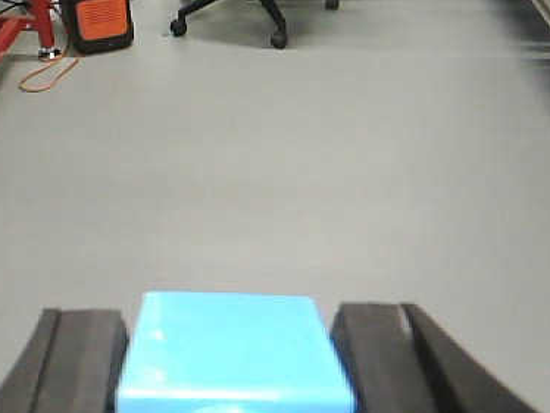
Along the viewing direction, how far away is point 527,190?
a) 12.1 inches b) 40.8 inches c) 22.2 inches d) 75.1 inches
d) 75.1 inches
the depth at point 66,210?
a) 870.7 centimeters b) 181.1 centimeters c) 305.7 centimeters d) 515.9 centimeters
b) 181.1 centimeters
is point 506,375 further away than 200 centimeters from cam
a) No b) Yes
a) No
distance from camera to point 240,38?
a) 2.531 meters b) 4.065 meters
a) 2.531 meters
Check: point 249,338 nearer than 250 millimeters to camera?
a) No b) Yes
b) Yes
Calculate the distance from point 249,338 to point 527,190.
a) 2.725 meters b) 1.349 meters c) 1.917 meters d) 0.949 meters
c) 1.917 meters
